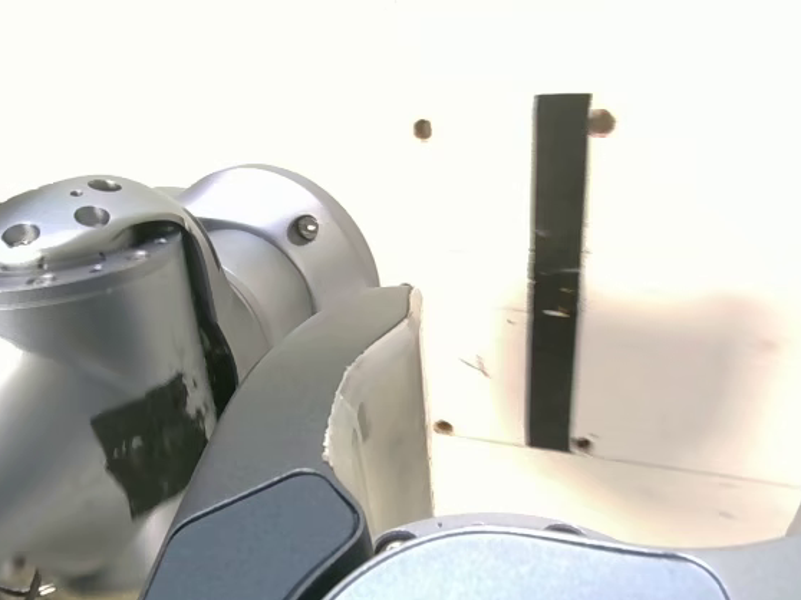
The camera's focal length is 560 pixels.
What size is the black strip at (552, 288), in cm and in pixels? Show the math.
Real span ≈ 14.8 cm
Edge pixels: (544, 447), (563, 95)
Apparent span = √((563 - 544)² + (447 - 95)²) = 353 px
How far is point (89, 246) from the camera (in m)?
0.139
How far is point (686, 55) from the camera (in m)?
0.173
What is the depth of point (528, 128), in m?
0.197
